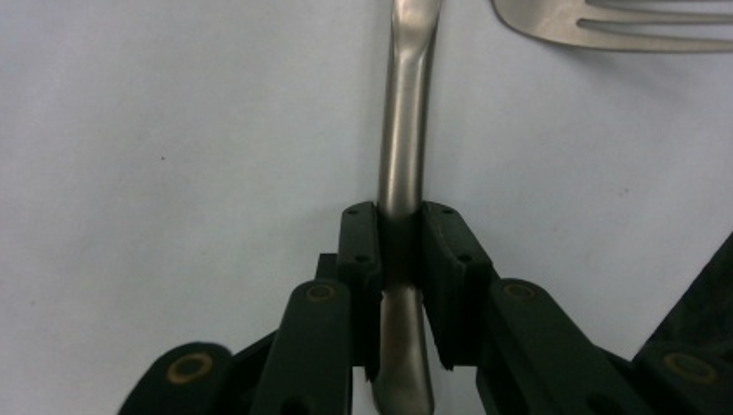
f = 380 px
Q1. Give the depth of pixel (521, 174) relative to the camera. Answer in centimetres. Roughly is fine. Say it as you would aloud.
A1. eleven centimetres

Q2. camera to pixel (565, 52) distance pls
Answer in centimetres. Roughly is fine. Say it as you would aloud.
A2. ten centimetres

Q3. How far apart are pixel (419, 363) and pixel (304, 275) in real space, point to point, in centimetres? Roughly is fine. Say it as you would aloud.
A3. four centimetres

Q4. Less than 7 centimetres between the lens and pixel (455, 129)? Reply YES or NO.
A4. NO

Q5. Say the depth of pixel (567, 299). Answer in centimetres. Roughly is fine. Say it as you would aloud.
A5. eleven centimetres

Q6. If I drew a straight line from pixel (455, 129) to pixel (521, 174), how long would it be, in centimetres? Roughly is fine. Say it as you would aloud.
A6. two centimetres

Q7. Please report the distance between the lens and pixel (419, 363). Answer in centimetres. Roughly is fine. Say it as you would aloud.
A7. ten centimetres

